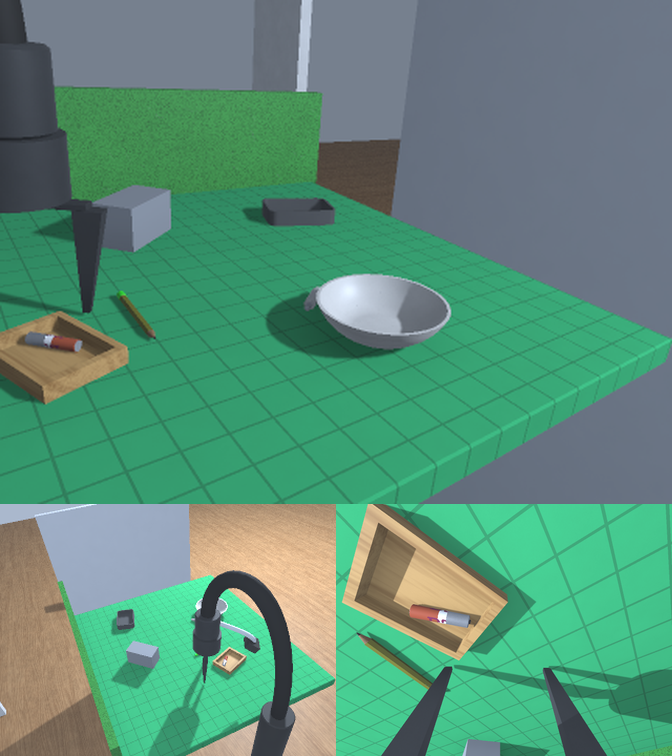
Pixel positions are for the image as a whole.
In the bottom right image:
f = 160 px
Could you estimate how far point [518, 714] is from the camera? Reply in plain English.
I'd say 8.8 inches.
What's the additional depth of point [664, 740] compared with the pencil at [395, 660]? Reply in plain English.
I'd say 4.8 inches.
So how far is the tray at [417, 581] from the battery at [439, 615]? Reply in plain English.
~1.1 inches
